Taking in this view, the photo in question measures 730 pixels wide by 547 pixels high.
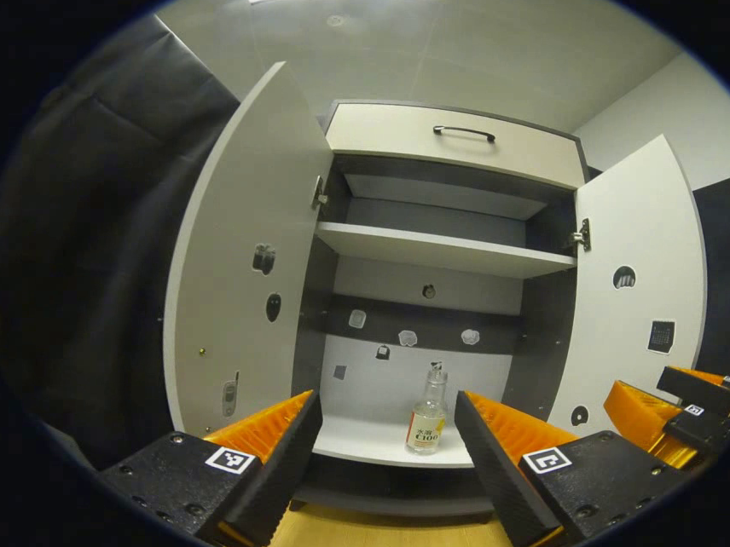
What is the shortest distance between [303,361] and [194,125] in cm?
79.5

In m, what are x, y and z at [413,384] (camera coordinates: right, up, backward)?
(0.113, -0.311, -0.610)

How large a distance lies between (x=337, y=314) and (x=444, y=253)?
31.9 centimetres

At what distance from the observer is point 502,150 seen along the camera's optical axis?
15.63 inches

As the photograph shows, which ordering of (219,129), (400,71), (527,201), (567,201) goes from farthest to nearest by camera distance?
(400,71) → (219,129) → (527,201) → (567,201)

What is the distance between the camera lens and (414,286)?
0.65 metres

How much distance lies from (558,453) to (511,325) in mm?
628

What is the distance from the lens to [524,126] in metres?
0.40

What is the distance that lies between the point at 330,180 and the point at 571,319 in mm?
516

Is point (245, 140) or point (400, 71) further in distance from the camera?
point (400, 71)

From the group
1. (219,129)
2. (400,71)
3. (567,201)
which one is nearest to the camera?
(567,201)

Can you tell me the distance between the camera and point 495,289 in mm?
621

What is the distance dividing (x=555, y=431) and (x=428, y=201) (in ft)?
2.04

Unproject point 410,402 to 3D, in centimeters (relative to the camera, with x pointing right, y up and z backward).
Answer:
(10.7, -36.6, -60.2)

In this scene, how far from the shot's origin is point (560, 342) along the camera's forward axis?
38.3 centimetres

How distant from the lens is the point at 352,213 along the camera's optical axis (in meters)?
0.67

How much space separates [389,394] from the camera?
61.4cm

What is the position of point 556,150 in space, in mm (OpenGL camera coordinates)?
(363, 275, -379)

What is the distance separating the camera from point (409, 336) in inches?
24.83

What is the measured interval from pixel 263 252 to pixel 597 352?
18.41 inches

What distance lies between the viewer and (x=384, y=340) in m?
0.64

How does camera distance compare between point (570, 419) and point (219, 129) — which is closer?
point (570, 419)

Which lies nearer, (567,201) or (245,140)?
(245,140)
